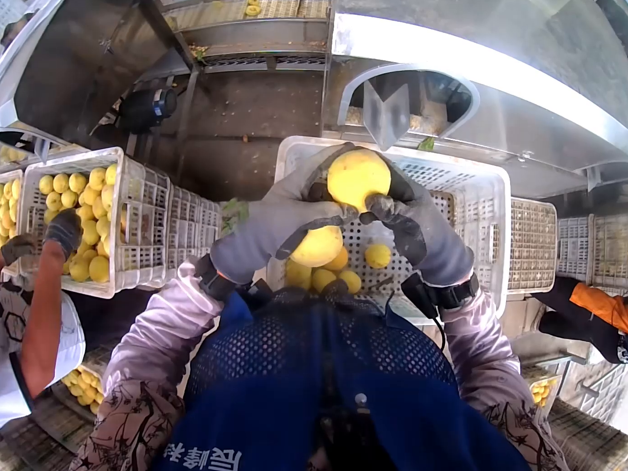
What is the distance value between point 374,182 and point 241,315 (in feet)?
0.700

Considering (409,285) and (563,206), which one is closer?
(409,285)

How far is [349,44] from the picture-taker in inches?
9.85

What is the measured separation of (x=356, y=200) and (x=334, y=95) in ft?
0.548

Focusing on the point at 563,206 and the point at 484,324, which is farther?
the point at 563,206

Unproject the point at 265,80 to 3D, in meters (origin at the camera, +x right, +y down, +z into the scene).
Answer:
(-0.317, -0.969, 1.537)

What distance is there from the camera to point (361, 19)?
231mm

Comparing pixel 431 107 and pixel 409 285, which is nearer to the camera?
pixel 409 285

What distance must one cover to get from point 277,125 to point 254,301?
1423mm

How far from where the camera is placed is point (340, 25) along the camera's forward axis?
0.237 meters

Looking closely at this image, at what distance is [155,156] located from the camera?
3.545 feet

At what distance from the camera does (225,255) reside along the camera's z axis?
299 mm

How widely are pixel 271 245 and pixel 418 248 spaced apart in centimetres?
17.2

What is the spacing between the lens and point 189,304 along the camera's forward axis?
0.973 feet

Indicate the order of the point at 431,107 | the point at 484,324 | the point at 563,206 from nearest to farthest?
the point at 484,324 → the point at 431,107 → the point at 563,206

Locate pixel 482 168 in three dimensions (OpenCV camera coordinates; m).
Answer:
(0.388, -0.156, 0.547)

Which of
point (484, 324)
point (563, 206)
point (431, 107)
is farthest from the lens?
point (563, 206)

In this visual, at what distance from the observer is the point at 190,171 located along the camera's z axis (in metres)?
1.643

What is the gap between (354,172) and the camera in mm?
294

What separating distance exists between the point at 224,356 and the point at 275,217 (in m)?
0.156

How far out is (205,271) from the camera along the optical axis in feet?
0.972

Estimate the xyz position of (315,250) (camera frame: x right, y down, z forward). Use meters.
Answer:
(0.002, 0.017, 0.318)

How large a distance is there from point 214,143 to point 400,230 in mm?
1531
